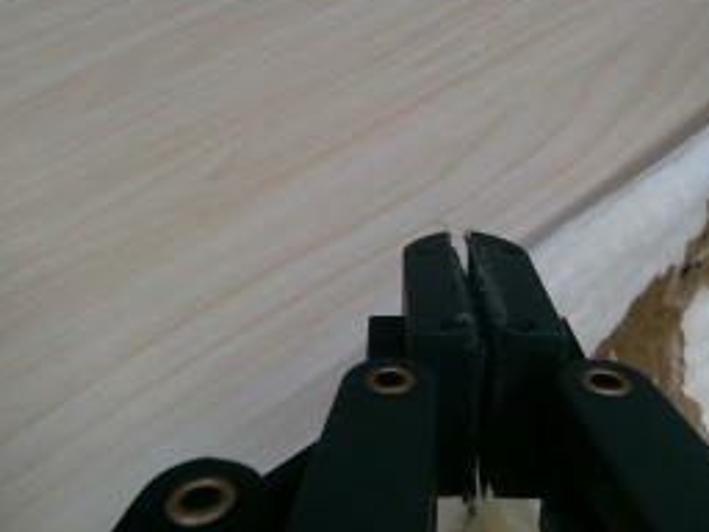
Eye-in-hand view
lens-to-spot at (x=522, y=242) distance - 20.8 centimeters
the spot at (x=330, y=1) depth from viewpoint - 29.5 centimeters
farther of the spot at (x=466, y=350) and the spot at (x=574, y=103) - the spot at (x=574, y=103)
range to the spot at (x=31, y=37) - 28.9 centimeters
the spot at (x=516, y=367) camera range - 7.8 centimeters
